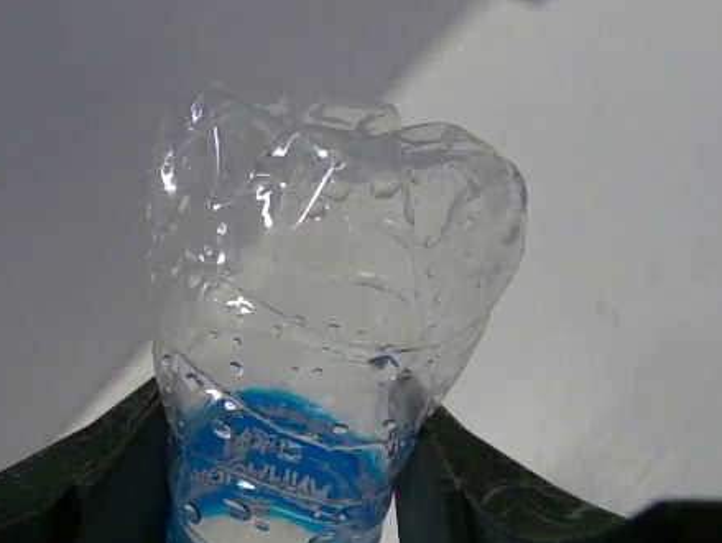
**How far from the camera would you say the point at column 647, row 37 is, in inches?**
17.9 inches.

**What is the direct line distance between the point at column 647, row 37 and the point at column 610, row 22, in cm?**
2.9 centimetres.

